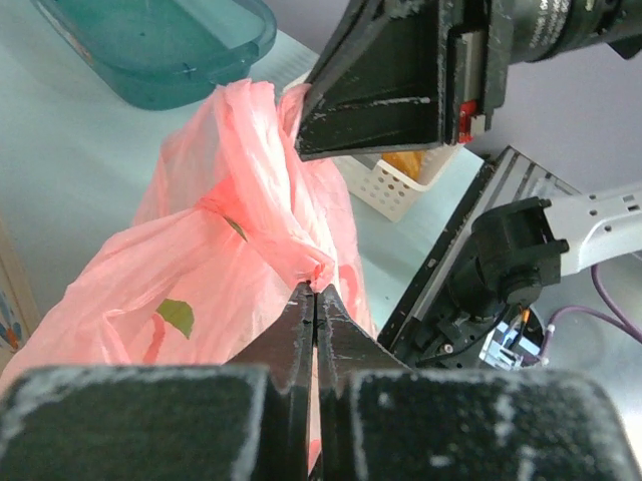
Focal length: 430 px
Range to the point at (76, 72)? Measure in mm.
Maybe 554 millimeters.
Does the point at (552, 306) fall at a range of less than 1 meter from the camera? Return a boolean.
true
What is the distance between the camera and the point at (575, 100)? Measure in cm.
It's roughly 60.6 centimeters from the lens.
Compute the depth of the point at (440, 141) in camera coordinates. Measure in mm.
About 205 millimeters.
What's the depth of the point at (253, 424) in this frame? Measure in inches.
1.3 inches from the camera.
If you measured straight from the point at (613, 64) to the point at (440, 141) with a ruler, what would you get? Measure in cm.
They're about 50.9 centimeters apart.
